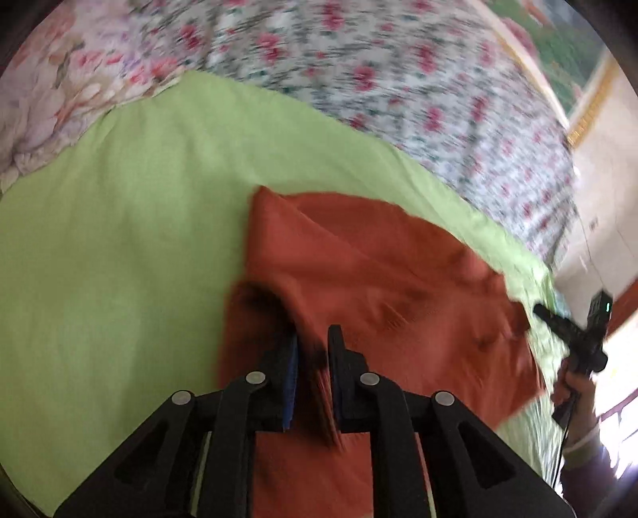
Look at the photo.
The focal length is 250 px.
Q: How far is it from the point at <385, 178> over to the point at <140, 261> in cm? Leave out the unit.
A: 37.2
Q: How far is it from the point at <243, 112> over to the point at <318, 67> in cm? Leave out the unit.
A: 13.2
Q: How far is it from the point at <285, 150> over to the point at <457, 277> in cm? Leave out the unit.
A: 30.5
